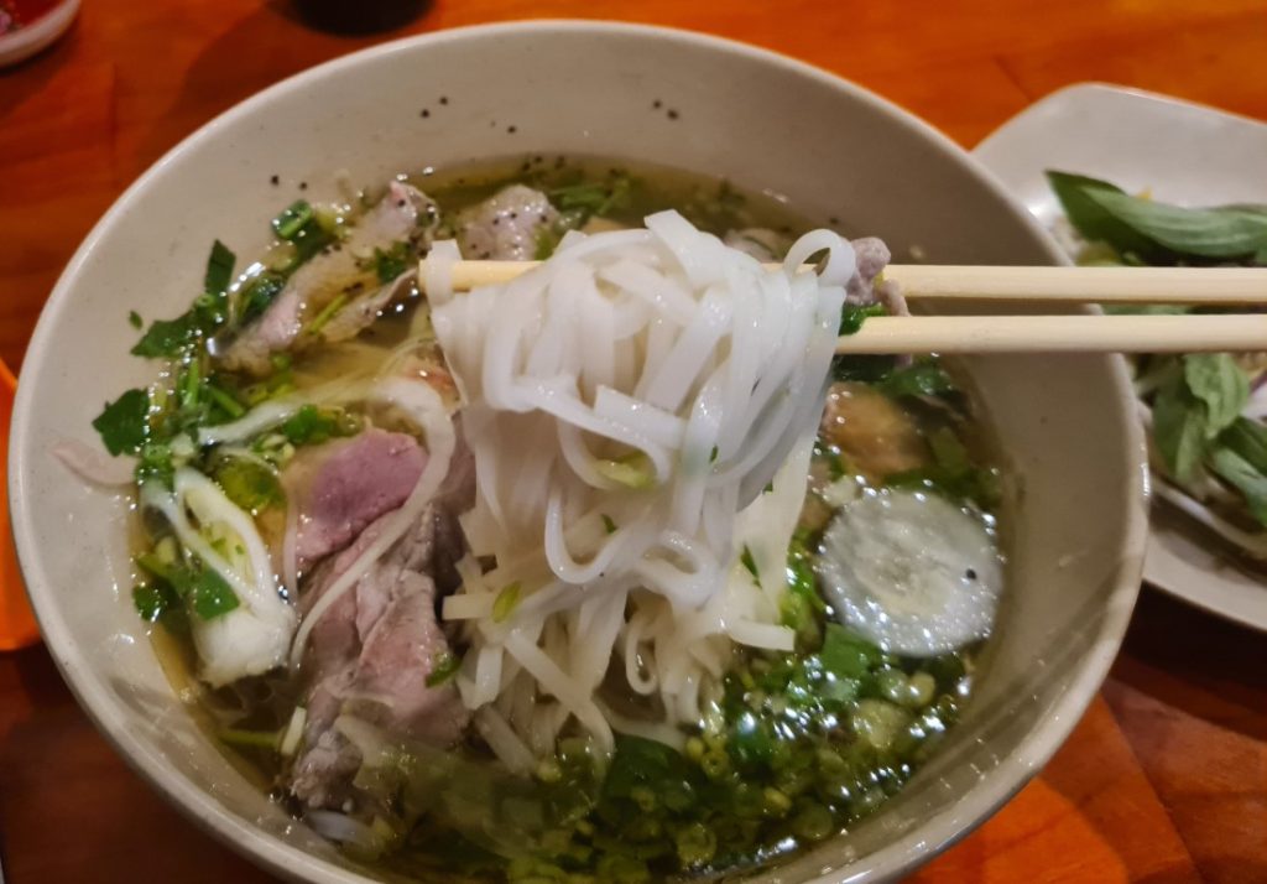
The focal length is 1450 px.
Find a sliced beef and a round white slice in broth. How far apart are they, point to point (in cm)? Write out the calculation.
Sliced beef: at (376, 656), depth: about 25.5 cm
Round white slice in broth: at (911, 572), depth: about 28.4 cm
Offset in the image plane: about 10.0 cm
Depth offset = 28.4 - 25.5 = 2.9 cm
Distance = sqrt(offset in the image plane^2 + depth offset^2) = sqrt(10.0^2 + 2.9^2) = 10.4 cm
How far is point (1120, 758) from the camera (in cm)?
27.5
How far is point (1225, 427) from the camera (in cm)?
30.5
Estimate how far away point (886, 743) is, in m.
0.262
